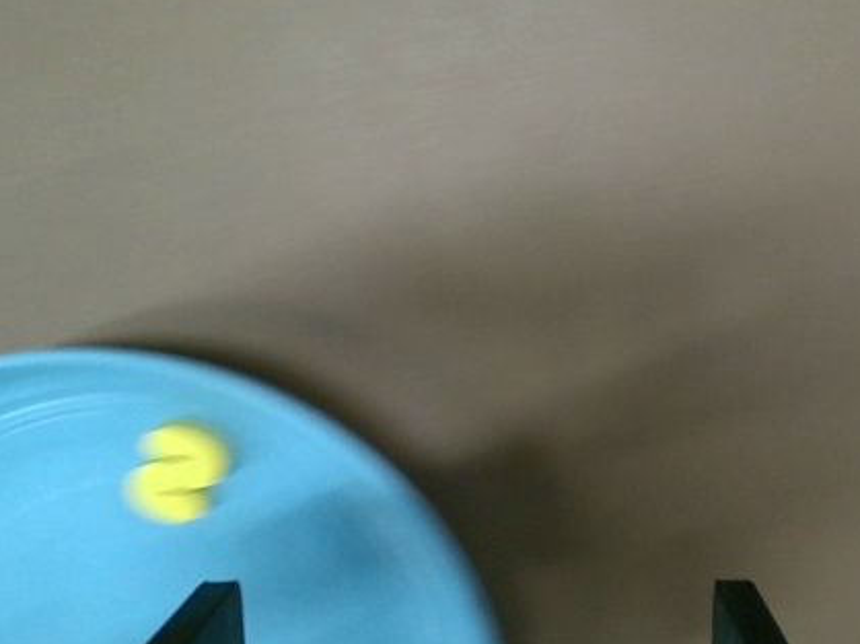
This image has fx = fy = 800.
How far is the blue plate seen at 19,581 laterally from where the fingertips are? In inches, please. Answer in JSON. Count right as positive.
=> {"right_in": -4.9}
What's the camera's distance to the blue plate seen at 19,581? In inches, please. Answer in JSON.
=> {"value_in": 8.2}
